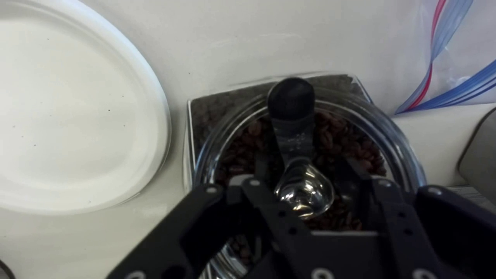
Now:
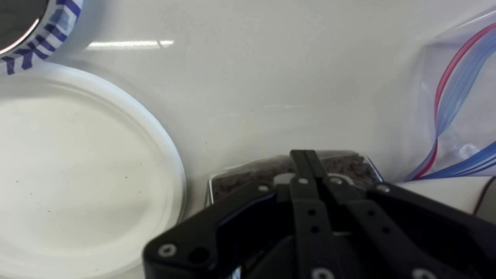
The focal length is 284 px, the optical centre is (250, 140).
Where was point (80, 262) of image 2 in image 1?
[74, 192]
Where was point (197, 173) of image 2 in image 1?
[182, 105]
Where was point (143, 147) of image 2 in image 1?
[123, 76]
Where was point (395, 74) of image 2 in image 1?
out of view
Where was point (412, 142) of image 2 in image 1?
[406, 72]
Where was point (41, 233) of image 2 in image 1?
[31, 164]
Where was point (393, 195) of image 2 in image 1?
on the gripper
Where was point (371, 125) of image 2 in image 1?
[363, 53]
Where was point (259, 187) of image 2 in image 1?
on the gripper
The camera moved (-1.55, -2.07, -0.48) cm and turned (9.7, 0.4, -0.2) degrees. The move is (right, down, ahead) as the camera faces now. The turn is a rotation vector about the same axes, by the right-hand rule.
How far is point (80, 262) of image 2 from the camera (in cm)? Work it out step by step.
Same point in image 1: (74, 192)
Lens distortion: small
With the camera's turn undone = (74, 192) rotated by (-9.7, -0.4, 0.2) degrees = (63, 243)
Parallax in y = 243 - 262 = -19 px
Pixels from centre = 243 - 140 = 103 px
Depth = (focal length · move down - pixels from centre · move ahead) / parallax = (284 · (-2.07) - 103 · (-0.48)) / (-19) = (-587.88 - (-49.44)) / (-19) = -538.44 / (-19) = 28.3 cm
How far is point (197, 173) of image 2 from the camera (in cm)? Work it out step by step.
Same point in image 1: (182, 105)
Lens distortion: small
With the camera's turn undone = (182, 105) rotated by (-9.7, -0.4, 0.2) degrees = (180, 153)
Parallax in y = 153 - 173 = -20 px
Pixels from centre = 153 - 140 = 13 px
Depth = (focal length · move down - pixels from centre · move ahead) / parallax = (284 · (-2.07) - 13 · (-0.48)) / (-20) = (-587.88 - (-6.24)) / (-20) = -581.64 / (-20) = 29.1 cm
